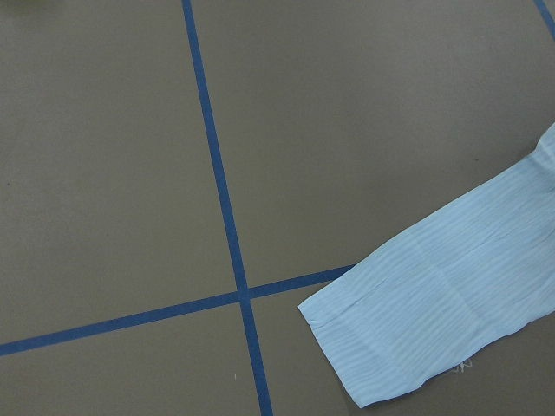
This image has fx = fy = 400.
Depth reading at point (406, 194)? Give it in centimeters.
Answer:
about 40.1 centimetres
Distance from camera to point (166, 238): does it exceed 77 centimetres? Reply YES or NO.
Answer:
NO
what depth is point (212, 164) at
Give it in centimeters.
Answer:
about 41.1 centimetres
Give me the depth of point (534, 223). Give it in centimeters.
Answer:
about 39.0 centimetres
